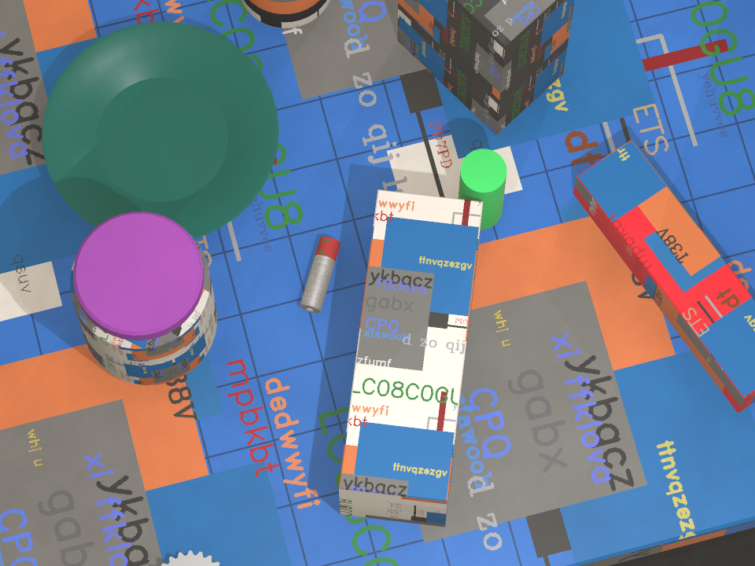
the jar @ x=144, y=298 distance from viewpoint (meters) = 1.94
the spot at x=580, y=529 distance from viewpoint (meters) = 2.01
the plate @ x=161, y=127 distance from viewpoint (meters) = 2.09
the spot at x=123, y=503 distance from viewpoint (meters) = 2.02
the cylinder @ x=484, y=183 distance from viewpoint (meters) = 2.00
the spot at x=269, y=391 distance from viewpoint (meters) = 2.04
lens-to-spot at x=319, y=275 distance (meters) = 2.05
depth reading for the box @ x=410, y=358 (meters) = 1.97
